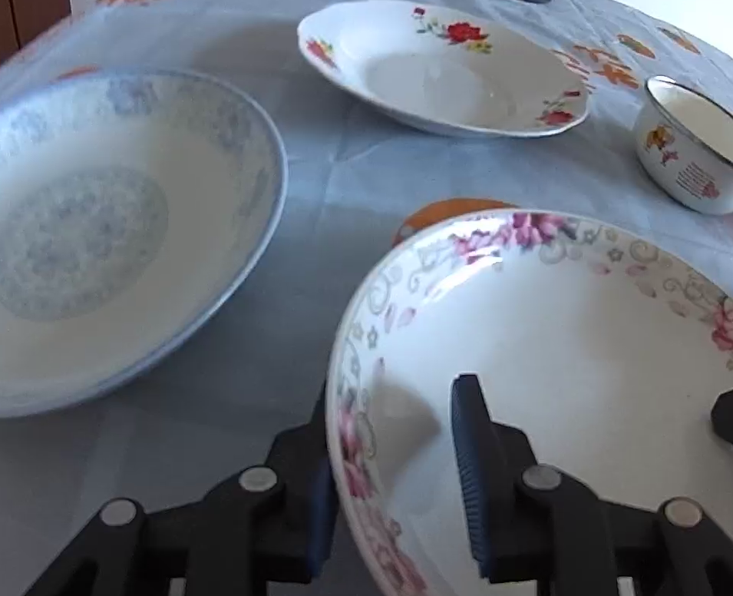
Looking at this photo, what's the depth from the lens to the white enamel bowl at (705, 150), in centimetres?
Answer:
19.6 centimetres.
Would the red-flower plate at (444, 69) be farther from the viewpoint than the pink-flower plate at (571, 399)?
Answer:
Yes.
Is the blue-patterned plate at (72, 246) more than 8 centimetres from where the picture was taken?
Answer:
Yes.
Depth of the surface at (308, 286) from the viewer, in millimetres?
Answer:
169 millimetres.
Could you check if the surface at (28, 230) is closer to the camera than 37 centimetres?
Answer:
Yes.
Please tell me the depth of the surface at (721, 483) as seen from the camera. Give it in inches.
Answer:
4.8 inches.
